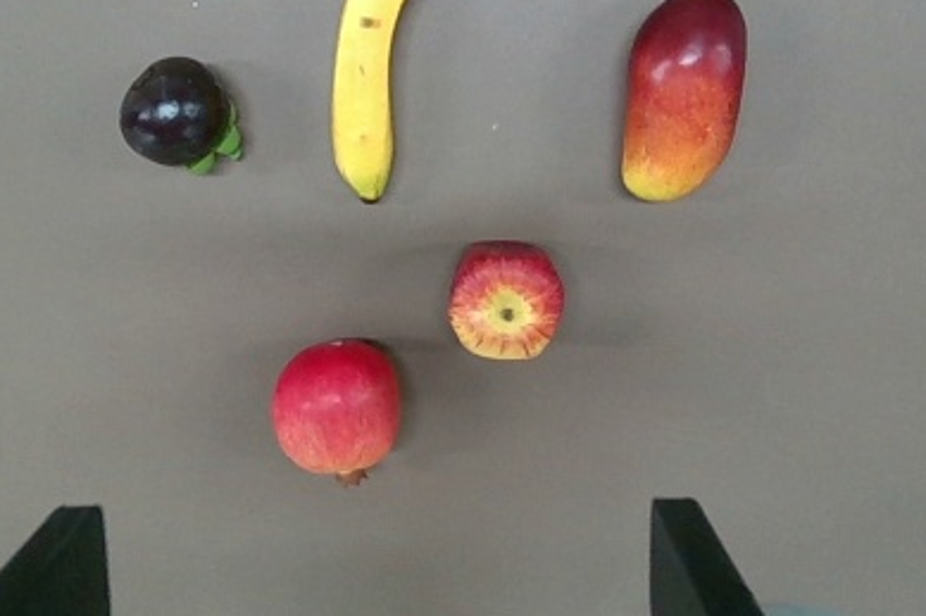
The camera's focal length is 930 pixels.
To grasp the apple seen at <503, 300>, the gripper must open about 6.4 centimetres.
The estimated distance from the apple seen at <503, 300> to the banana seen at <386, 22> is 16.8 centimetres.
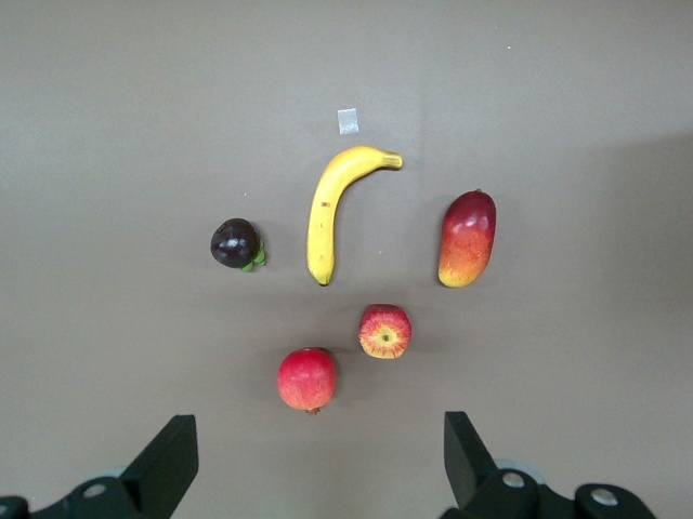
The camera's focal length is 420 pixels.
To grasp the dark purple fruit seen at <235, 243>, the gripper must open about 6.3 centimetres.
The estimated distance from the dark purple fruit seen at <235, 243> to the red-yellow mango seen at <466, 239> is 27.4 centimetres.
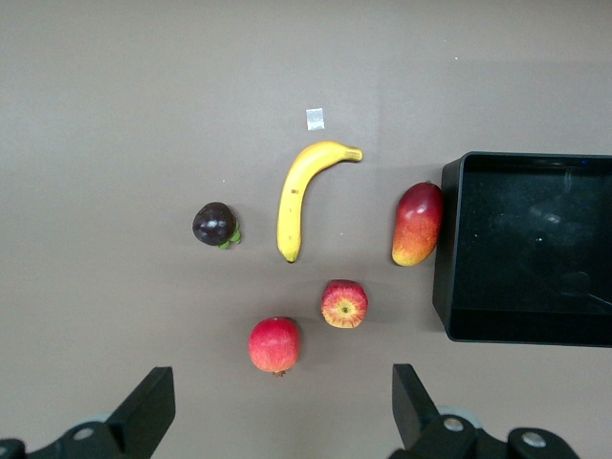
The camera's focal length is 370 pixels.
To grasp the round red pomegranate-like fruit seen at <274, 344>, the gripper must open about 7.5 centimetres.
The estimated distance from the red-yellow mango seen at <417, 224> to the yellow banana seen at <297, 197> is 16.7 centimetres.
